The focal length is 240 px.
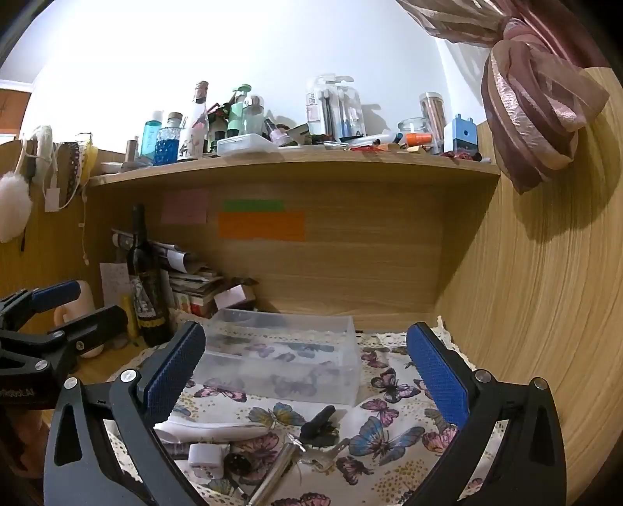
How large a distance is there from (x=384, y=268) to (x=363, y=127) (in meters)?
0.309

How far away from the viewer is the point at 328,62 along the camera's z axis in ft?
1.492

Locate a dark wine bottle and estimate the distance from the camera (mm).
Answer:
(146, 284), 389 mm

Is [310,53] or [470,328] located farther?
[310,53]

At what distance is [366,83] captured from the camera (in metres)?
0.456

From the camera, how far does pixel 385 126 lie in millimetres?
473

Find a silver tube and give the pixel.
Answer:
(272, 475)

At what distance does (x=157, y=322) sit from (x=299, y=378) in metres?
0.314

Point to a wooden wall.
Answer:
[545, 272]

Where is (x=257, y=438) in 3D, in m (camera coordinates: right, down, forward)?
(-0.060, 0.225, 0.234)

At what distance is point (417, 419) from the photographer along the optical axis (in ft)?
0.797

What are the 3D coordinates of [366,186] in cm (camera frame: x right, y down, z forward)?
(13.0, -15.4, 48.6)

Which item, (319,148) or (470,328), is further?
(470,328)

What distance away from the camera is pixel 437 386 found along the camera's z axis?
2.88 inches

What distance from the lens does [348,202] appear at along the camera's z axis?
0.499 m

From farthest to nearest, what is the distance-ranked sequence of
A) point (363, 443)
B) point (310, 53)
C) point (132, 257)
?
point (310, 53)
point (132, 257)
point (363, 443)

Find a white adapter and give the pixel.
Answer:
(204, 459)

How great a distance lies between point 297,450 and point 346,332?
0.256 meters

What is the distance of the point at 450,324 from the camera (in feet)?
1.343

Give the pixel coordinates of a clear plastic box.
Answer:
(284, 362)

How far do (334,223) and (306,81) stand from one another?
0.364 meters

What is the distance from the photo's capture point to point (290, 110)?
1.611 feet
